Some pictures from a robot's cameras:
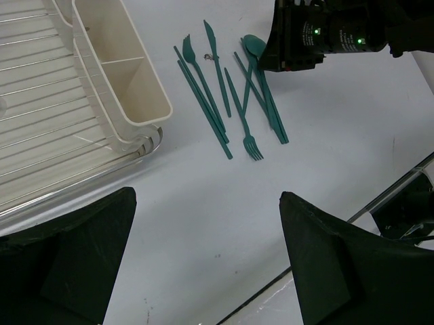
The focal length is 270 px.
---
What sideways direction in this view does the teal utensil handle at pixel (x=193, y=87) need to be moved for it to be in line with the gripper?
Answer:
right
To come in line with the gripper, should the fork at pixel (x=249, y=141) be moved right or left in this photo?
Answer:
left
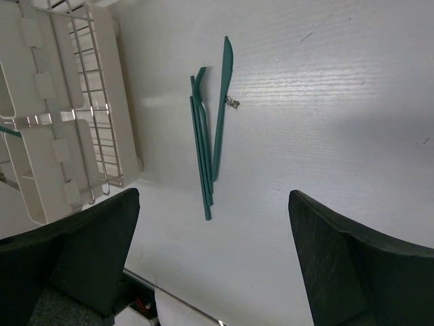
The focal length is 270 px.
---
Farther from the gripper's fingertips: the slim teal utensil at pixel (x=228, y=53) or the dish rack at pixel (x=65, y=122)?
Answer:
dish rack
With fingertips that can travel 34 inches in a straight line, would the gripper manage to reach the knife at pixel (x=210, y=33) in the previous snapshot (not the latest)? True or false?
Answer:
true
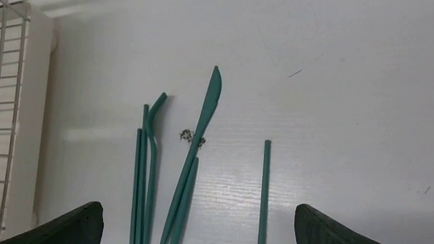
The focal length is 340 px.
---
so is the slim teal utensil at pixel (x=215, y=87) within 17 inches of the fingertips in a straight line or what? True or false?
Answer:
true
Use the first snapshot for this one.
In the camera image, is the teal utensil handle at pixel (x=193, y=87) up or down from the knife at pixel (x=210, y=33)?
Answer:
down
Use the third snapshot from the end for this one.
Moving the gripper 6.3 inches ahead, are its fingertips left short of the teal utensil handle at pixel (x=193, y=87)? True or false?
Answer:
true
